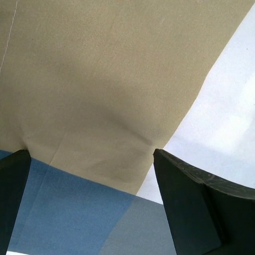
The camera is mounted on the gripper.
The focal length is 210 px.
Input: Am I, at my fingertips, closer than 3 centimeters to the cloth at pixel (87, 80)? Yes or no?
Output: no
